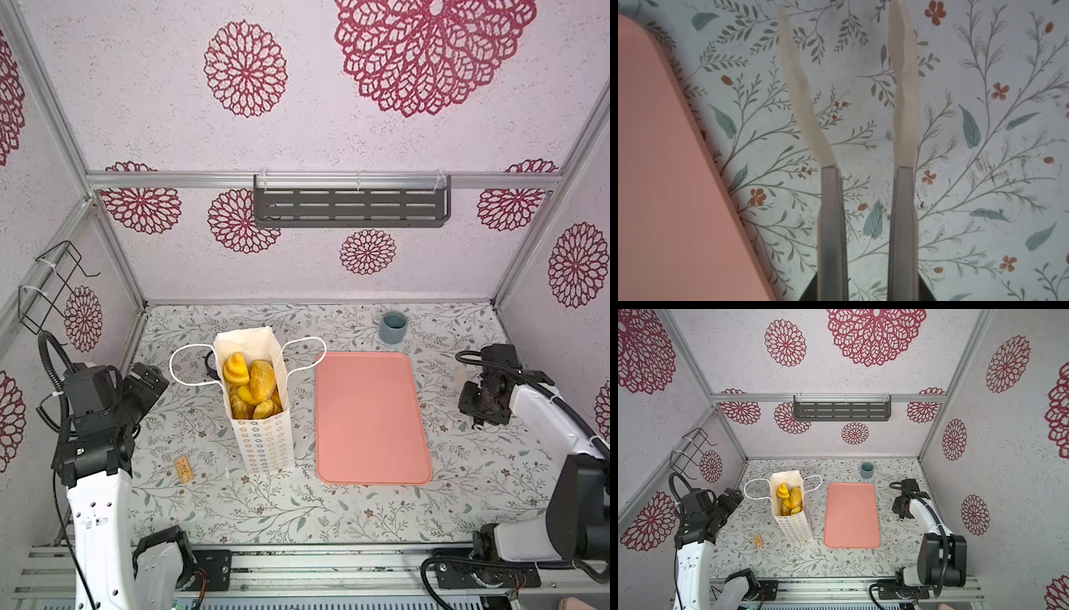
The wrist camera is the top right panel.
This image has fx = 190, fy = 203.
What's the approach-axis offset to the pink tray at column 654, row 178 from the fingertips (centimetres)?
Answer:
8.7cm
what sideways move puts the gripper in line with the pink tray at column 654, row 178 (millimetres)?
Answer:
left by 186mm
